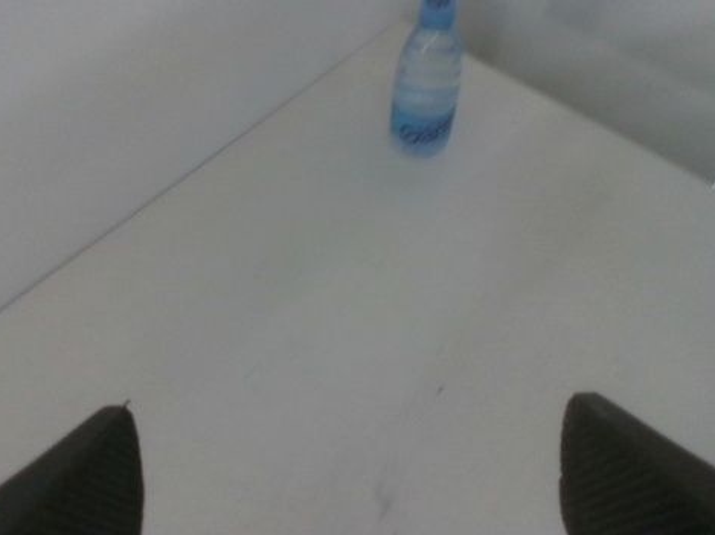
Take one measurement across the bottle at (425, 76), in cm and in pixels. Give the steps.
Real size: about 6.0 cm
Edges: (397, 73), (459, 80)
Apparent size = sqrt((459 - 397)^2 + (80 - 73)^2) = 62 px
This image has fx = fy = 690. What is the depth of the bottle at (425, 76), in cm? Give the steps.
Depth = focal length * real size / apparent size = 690 * 6.0 / 62 = 66.8 cm
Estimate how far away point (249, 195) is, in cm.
70.6
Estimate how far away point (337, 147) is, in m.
0.743
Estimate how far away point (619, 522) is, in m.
0.098
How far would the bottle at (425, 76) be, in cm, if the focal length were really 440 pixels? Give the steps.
Depth = focal length * real size / apparent size = 440 * 6.0 / 62 = 42.6 cm
